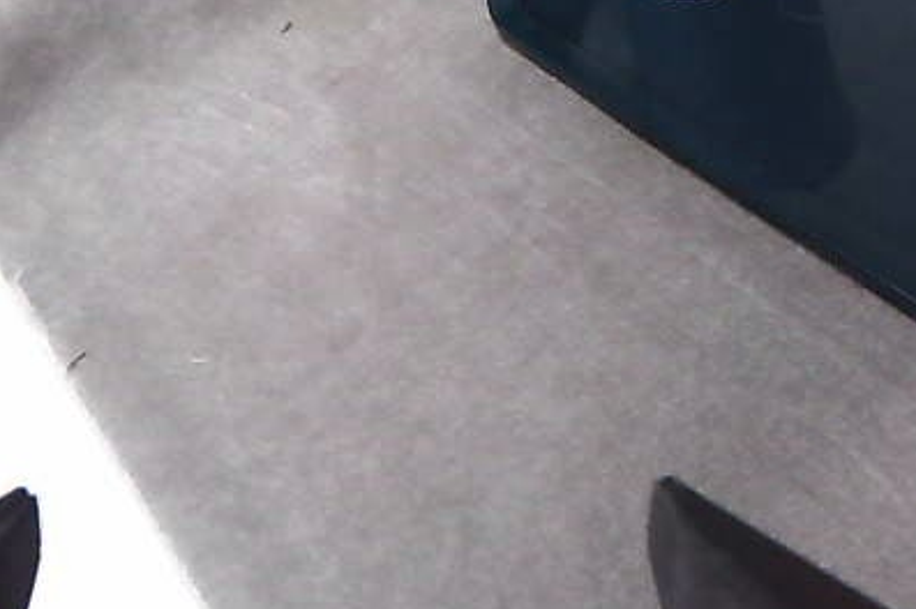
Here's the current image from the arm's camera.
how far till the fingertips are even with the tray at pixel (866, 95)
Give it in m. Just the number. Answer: 0.193
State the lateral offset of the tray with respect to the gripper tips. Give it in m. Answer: 0.149 right
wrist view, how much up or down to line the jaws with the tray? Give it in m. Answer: 0.009 up
